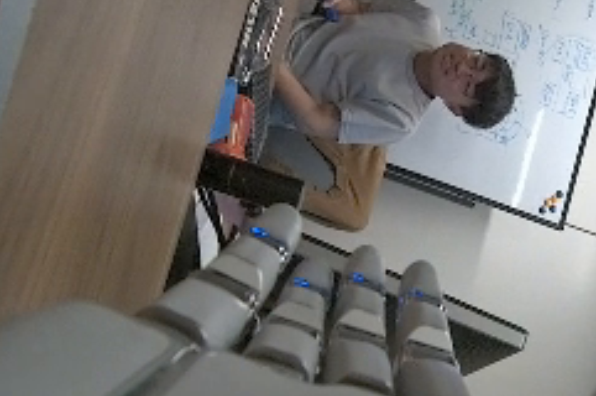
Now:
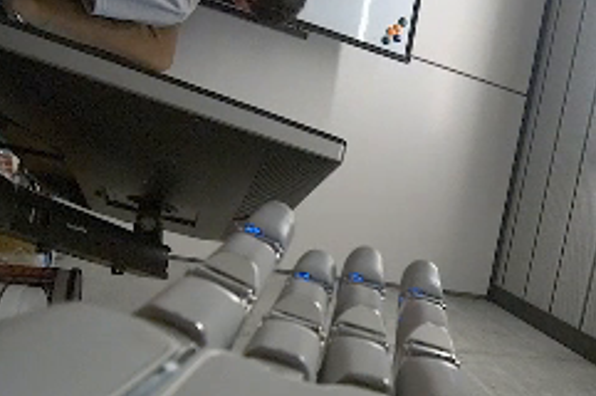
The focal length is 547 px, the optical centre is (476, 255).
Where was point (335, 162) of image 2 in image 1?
[515, 348]
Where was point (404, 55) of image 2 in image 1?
[558, 223]
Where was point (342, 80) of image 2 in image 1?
[493, 242]
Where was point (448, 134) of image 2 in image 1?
[595, 296]
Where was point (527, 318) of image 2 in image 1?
out of view
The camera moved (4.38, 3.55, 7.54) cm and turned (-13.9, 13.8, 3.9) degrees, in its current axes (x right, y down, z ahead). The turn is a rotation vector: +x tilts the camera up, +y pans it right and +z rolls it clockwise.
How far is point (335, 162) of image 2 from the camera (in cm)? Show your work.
Match in image 1: (515, 348)
Lens distortion: small, but non-square pixels can throw off triangulation
Estimated depth ≈ 61.1 cm
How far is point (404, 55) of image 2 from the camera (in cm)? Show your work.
Match in image 1: (558, 223)
Lens distortion: small, but non-square pixels can throw off triangulation
Estimated depth ≈ 191.9 cm
